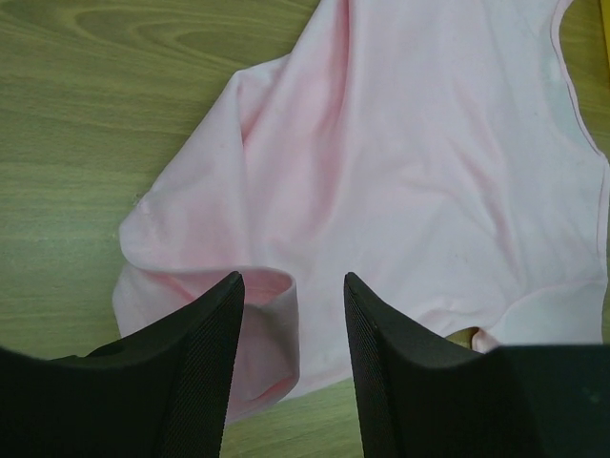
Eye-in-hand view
If I'm looking through this camera, how far away is the spot at (153, 283)? Don't use digits.
Twenty-one centimetres

Who's farther from the camera here, the spot at (355, 116) or the spot at (90, 265)?
The spot at (355, 116)

Which is closer: the spot at (449, 191), the spot at (140, 204)?
The spot at (140, 204)

Which object lies further away from the lens, the spot at (382, 366) or the spot at (391, 260)?
The spot at (391, 260)

